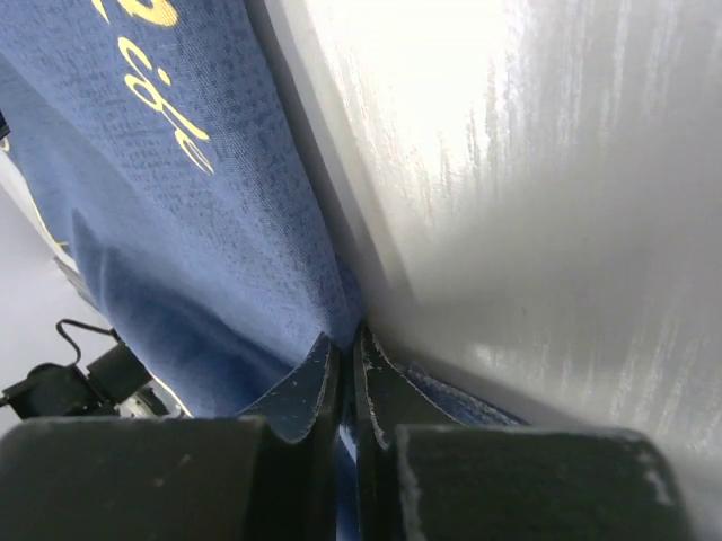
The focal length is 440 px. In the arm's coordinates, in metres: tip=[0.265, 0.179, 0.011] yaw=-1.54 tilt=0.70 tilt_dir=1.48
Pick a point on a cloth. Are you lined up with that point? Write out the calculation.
Cloth: pixel (192, 225)
Spot straight below the gripper: (349, 334)
Gap right in the image ≈ -0.074 m
Gap up in the image ≈ 0.011 m
Image right, in the arm's axes = (cos(yaw), sin(yaw)) = (cos(-1.54), sin(-1.54)) = (0.031, -1.000)
Image up, in the arm's axes = (-sin(yaw), cos(yaw)) = (1.000, 0.031)
Move = gap right × image right + gap up × image up = -0.074 × (0.031, -1.000) + 0.011 × (1.000, 0.031) = (0.009, 0.074) m
Target = tip + move = (0.265, 0.179) + (0.009, 0.074) = (0.274, 0.253) m
Distance to move = √(0.009² + 0.074²) = 0.075 m
Lined up (within 0.02 m)? 0.075 ≥ 0.02, so no
